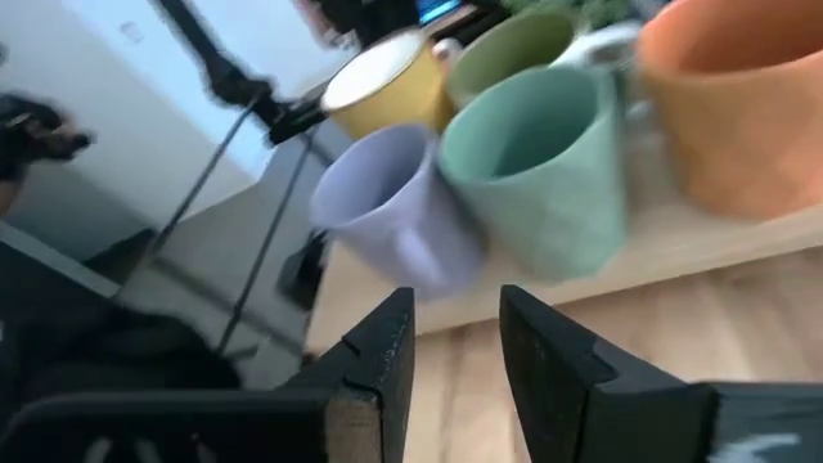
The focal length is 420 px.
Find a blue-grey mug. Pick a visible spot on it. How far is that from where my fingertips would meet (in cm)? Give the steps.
Where the fingertips would meet: at (460, 302), depth ≈ 10.9 cm
Blue-grey mug: at (391, 205), depth ≈ 22.2 cm
Forward = object depth - fingertip depth = 22.2 - 10.9 = 11.3 cm
Right of the fingertips ≈ -2.6 cm
Down from the fingertips ≈ -3.2 cm
Distance = √(forward² + right² + down²) = √(11.3² + (-2.6)² + (-3.2)²) = 12.0 cm
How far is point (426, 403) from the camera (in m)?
0.30
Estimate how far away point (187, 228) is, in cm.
337.2
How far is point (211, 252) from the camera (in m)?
2.81
